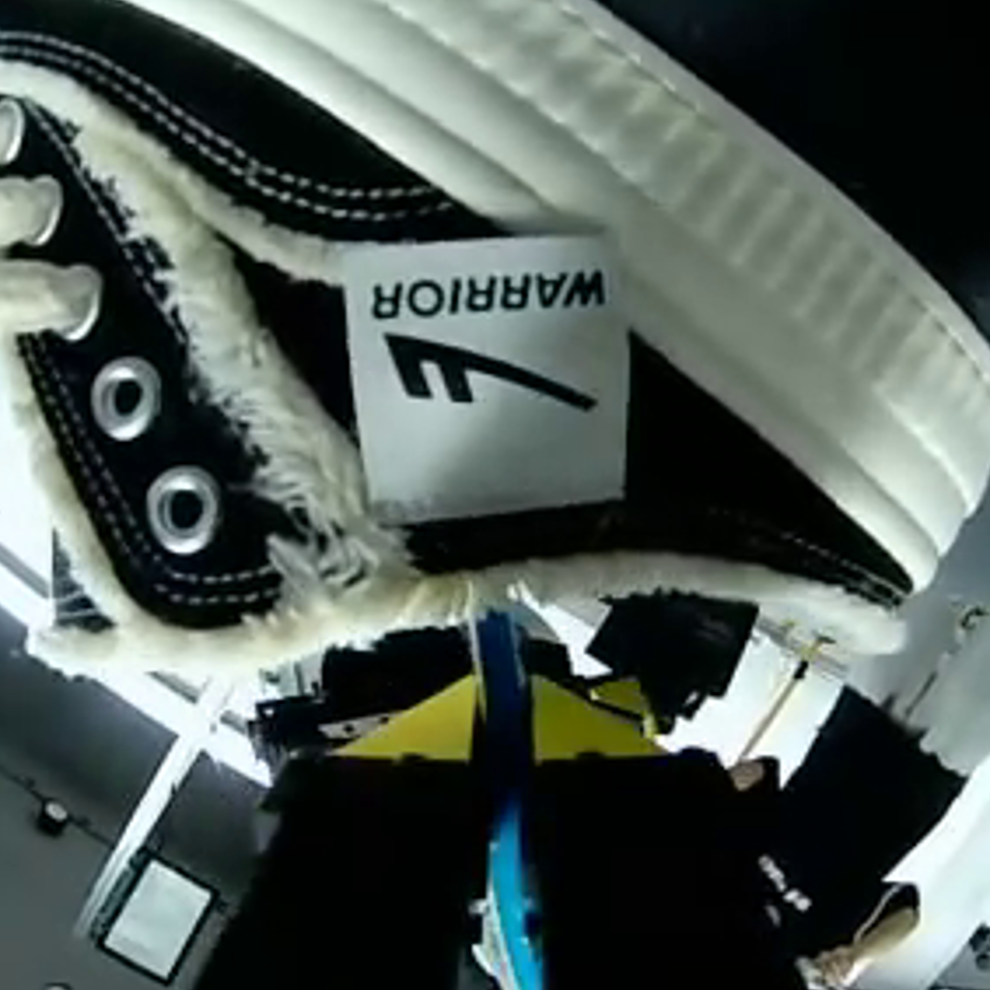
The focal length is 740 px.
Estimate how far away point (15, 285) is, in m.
0.10
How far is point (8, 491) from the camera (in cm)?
279.6
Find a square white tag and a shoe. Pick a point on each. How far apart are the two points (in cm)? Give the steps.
Square white tag: at (488, 344), depth: about 9.3 cm
Shoe: at (239, 68), depth: about 8.8 cm
Offset in the image plane: about 5.1 cm
Depth offset = 9.3 - 8.8 = 0.5 cm
Straight-line distance = sqrt(offset in the image plane^2 + depth offset^2) = sqrt(5.1^2 + 0.5^2) = 5.1 cm
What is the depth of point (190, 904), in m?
1.31
